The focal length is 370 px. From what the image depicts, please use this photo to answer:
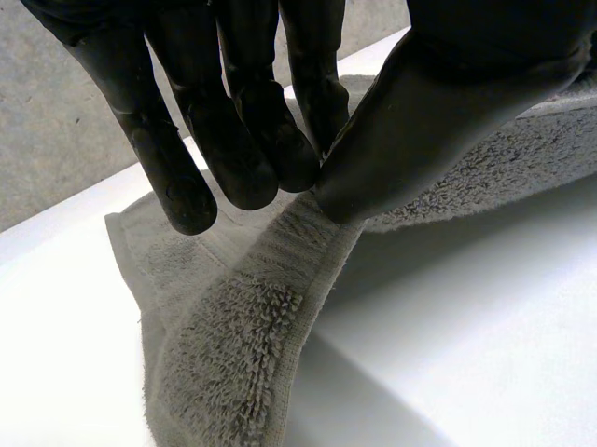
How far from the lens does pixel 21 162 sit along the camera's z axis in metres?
0.55

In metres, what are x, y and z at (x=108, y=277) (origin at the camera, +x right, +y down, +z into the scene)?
(-0.196, 0.052, 0.374)

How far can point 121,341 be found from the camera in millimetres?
301

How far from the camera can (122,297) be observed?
34.3cm

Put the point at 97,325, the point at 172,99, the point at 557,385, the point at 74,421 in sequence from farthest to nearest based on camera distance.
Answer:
1. the point at 172,99
2. the point at 97,325
3. the point at 74,421
4. the point at 557,385

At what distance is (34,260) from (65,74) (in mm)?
296

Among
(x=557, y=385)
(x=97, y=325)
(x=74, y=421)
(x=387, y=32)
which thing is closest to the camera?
(x=557, y=385)

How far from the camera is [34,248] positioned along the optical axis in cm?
47.0

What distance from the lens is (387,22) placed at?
88.5 cm

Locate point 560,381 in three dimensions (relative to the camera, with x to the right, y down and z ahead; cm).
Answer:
(13.7, 8.1, 19.0)

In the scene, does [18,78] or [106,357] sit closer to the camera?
[106,357]

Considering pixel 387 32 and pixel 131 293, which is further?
pixel 387 32

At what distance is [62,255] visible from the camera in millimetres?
433

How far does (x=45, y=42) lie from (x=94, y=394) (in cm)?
52.0

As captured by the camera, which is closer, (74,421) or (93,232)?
(74,421)

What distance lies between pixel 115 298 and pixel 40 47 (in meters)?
0.42

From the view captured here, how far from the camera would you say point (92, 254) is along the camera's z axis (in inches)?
16.46

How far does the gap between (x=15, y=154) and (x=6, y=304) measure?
28.3cm

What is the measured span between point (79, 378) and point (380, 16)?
3.042 feet

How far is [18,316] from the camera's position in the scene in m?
0.35

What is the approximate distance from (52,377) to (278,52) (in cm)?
67.2

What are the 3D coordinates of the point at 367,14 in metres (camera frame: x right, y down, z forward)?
(0.160, -0.495, 0.846)

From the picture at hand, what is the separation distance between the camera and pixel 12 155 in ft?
1.78
